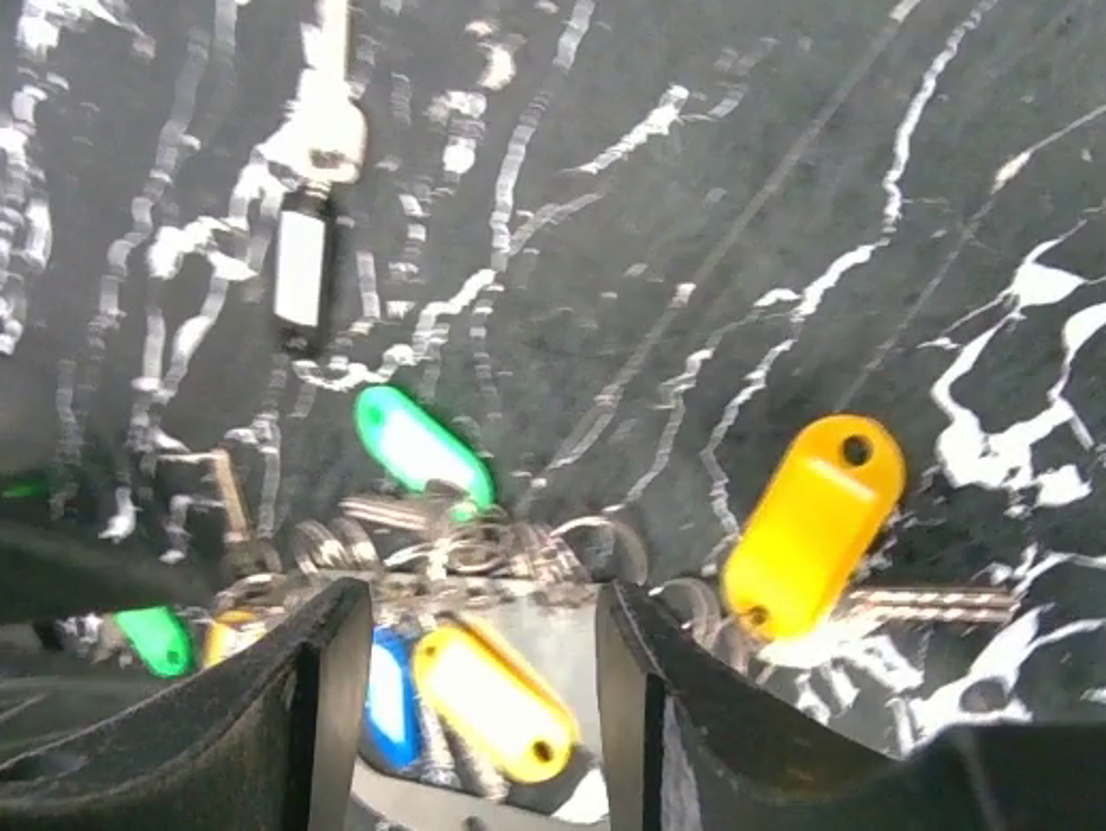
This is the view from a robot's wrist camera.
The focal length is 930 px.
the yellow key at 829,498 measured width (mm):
21
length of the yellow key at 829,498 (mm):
48
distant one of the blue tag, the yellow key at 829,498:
blue tag
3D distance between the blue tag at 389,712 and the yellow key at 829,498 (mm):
149
